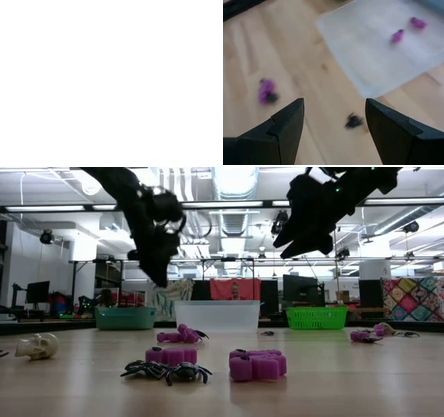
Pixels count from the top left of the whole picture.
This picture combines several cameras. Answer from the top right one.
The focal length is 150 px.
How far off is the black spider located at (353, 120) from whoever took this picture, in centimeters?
25.1 centimeters.
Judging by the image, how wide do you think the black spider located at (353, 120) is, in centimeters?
2.2 centimeters.
